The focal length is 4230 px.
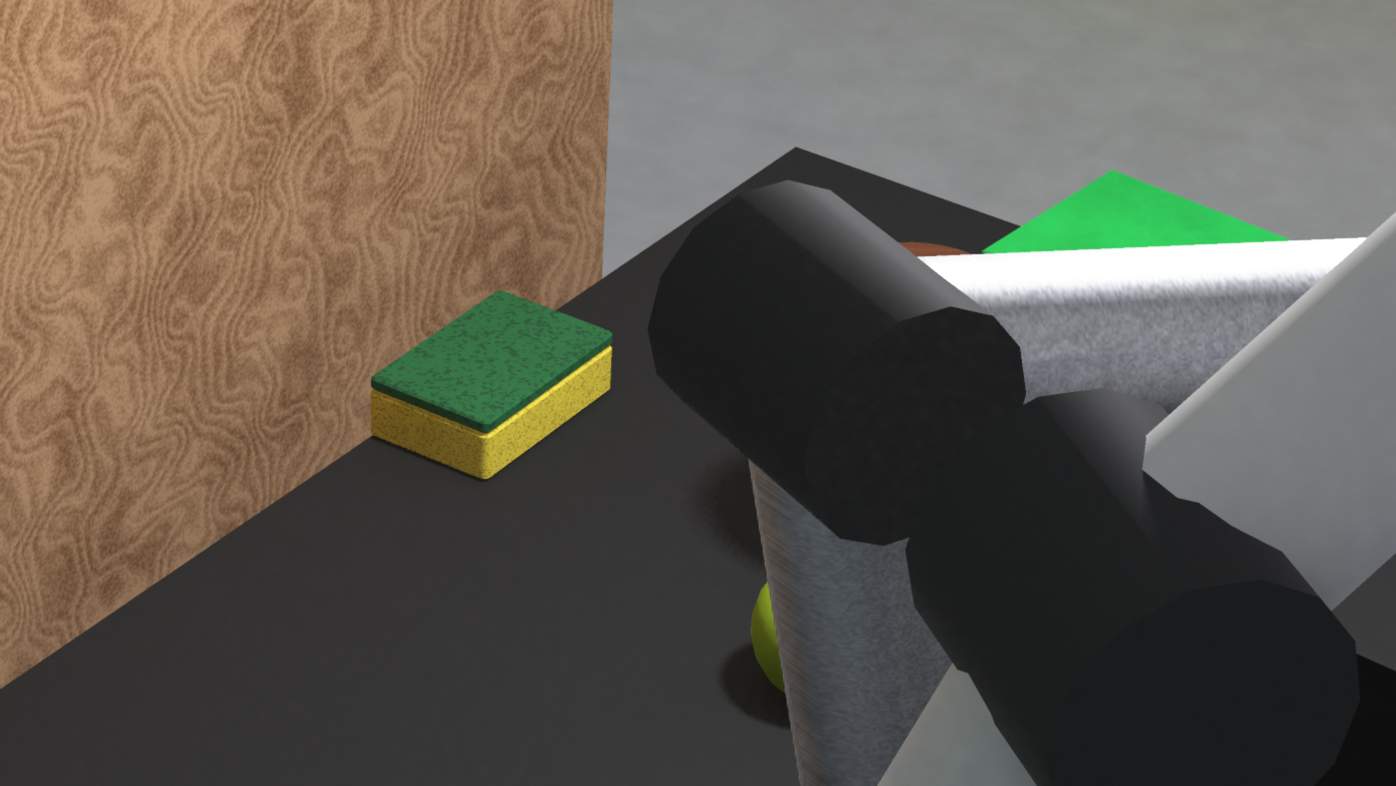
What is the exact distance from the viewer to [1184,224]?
1.853 metres

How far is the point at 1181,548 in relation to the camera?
2.431ft

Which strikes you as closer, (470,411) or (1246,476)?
(1246,476)

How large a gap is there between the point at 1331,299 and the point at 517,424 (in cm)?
103.7

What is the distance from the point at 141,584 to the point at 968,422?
39.53 inches

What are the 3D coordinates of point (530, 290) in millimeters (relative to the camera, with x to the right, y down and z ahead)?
(-84, -51, 2119)

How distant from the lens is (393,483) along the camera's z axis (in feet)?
5.827

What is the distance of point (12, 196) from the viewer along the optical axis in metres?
1.736

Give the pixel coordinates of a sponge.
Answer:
[491, 384]

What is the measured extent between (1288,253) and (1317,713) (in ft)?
0.885

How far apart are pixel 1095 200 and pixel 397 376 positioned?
32.2 centimetres

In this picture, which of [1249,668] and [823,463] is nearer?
[1249,668]

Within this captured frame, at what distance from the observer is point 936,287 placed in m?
0.949

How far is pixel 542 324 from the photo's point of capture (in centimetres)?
183.5

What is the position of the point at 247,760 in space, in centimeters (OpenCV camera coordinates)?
(-17.1, 14.0, 160.5)

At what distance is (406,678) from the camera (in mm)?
1656

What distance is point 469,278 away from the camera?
2064 mm

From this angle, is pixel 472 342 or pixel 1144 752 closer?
pixel 1144 752
